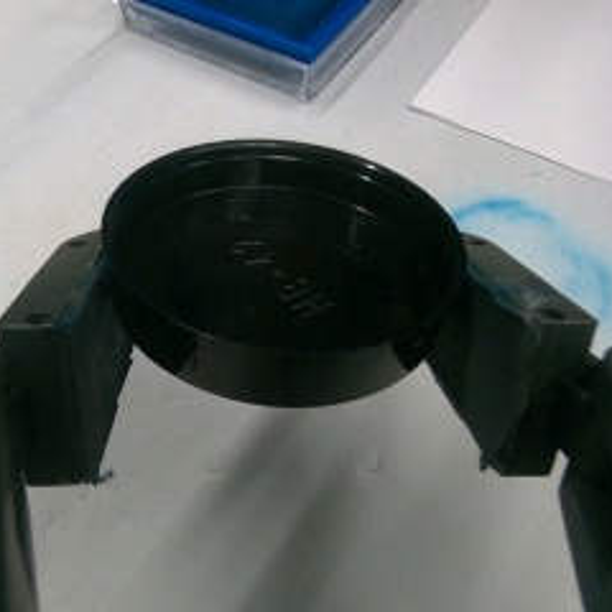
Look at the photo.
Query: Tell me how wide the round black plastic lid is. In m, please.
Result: 0.048
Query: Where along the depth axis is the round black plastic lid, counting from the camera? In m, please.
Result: 0.090
